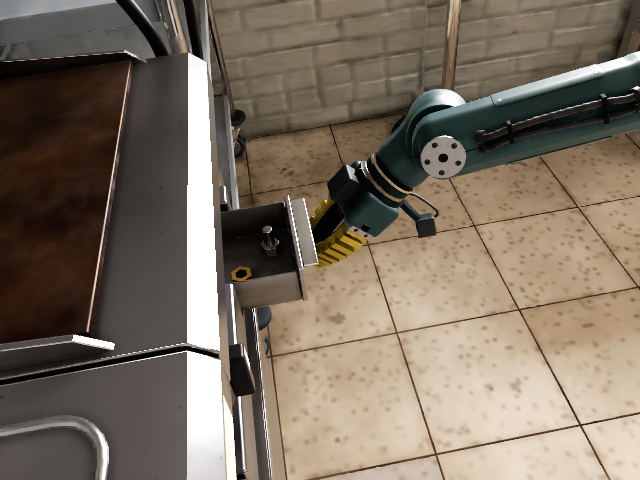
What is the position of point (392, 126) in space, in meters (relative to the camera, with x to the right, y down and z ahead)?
(0.252, -0.394, 1.957)

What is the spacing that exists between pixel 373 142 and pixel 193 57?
1.319 m

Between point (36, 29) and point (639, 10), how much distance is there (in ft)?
5.953

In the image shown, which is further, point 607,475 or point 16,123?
point 607,475

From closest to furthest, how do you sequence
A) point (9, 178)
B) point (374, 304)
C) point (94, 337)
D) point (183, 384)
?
point (183, 384) < point (94, 337) < point (9, 178) < point (374, 304)

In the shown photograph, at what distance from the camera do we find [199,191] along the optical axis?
0.463 m

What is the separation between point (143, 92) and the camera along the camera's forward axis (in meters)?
0.573

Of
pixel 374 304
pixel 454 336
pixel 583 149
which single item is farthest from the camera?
pixel 583 149

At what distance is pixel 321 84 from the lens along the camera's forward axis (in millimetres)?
1887

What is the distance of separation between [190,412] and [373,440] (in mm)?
926

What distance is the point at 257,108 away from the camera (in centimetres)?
190.9

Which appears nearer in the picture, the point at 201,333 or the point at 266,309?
the point at 201,333

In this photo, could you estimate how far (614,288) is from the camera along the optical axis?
4.552 ft

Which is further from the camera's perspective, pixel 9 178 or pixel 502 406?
pixel 502 406

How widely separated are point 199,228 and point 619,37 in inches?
79.18

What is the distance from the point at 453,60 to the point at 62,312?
1537 millimetres

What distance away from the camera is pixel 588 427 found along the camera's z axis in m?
1.147

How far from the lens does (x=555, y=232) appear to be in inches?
60.51

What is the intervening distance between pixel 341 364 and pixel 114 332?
98.6 centimetres

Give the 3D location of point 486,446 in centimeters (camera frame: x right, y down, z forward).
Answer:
(33.6, 41.6, 113.7)

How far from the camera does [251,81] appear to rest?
72.30 inches

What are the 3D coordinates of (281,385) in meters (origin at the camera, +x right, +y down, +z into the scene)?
(-0.087, 0.329, 1.276)

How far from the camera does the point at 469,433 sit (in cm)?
115.9
